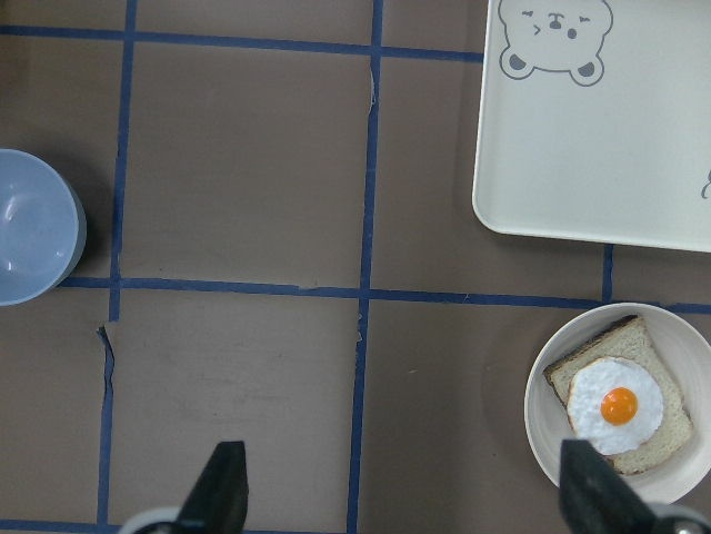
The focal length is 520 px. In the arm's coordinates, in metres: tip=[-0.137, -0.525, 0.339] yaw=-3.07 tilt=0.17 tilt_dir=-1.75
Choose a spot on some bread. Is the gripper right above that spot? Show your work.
Bread: at (626, 339)
Going straight down, the gripper lands at: (360, 346)
Offset right in the picture ≈ 0.252 m
Offset up in the picture ≈ 0.002 m
Picture right, in the arm's axes = (cos(yaw), sin(yaw)) = (cos(-3.07), sin(-3.07)) = (-0.997, -0.072)
Picture up, in the arm's axes = (-sin(yaw), cos(yaw)) = (0.072, -0.997)
Move = offset right × picture right + offset up × picture up = 0.252 × (-0.997, -0.072) + 0.002 × (0.072, -0.997) = (-0.251, -0.020) m
New position = tip + move = (-0.137, -0.525) + (-0.251, -0.020) = (-0.388, -0.545) m
Length of the move = √((-0.251)² + (-0.020)²) = 0.252 m
Lined up (within 0.02 m)? 0.252 ≥ 0.02, so no
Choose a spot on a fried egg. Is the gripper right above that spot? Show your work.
Fried egg: at (616, 401)
Going straight down, the gripper lands at: (360, 346)
Offset right in the picture ≈ 0.234 m
Offset up in the picture ≈ -0.053 m
Picture right, in the arm's axes = (cos(yaw), sin(yaw)) = (cos(-3.07), sin(-3.07)) = (-0.997, -0.072)
Picture up, in the arm's axes = (-sin(yaw), cos(yaw)) = (0.072, -0.997)
Move = offset right × picture right + offset up × picture up = 0.234 × (-0.997, -0.072) + (-0.053) × (0.072, -0.997) = (-0.237, 0.036) m
New position = tip + move = (-0.137, -0.525) + (-0.237, 0.036) = (-0.374, -0.489) m
Length of the move = √((-0.237)² + 0.036²) = 0.240 m
Lined up (within 0.02 m)? 0.240 ≥ 0.02, so no
